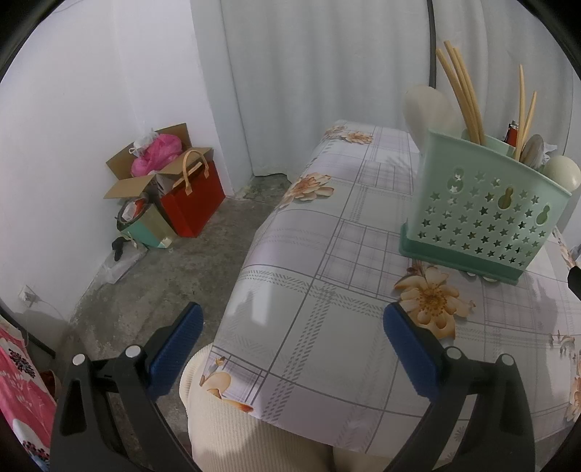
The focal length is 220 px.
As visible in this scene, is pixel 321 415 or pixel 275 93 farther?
pixel 275 93

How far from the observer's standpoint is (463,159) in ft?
0.42

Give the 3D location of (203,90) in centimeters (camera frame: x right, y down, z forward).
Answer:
(-39.0, -69.1, 77.0)

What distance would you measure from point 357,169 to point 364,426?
36.8 cm

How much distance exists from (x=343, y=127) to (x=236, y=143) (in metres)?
0.71

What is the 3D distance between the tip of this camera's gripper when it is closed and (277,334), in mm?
62

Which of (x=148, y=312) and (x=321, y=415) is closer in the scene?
(x=321, y=415)

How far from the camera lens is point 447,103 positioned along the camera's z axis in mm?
111

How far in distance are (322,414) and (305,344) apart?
0.06 m

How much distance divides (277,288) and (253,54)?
1.10m

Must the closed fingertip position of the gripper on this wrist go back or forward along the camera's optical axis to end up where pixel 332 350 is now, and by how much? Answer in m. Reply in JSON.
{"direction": "forward", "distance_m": 0.032}

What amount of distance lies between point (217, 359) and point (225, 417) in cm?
5.1

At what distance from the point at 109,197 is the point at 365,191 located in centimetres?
113.7

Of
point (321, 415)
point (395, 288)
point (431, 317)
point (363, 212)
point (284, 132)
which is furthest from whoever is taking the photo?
point (284, 132)

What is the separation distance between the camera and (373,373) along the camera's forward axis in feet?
0.48

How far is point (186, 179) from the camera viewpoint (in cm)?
85.2

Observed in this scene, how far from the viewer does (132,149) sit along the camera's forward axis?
0.91 meters

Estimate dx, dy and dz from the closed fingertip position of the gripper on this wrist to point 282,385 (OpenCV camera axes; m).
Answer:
(-0.006, 0.071, 0.014)

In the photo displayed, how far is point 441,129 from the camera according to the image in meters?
0.13

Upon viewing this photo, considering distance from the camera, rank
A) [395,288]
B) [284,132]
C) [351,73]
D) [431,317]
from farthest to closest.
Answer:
[284,132], [351,73], [395,288], [431,317]

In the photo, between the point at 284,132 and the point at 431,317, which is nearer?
the point at 431,317

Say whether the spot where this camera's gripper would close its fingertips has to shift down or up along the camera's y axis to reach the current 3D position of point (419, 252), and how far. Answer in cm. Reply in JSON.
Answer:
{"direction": "up", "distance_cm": 2.6}

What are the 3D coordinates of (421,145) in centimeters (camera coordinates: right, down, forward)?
(11.6, -8.8, 16.0)

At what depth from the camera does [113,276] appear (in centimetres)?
85.3

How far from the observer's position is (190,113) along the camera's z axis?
2.847 ft

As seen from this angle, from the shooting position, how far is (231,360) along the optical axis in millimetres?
160

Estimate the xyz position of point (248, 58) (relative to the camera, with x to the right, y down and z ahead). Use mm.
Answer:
(-204, -894, 783)
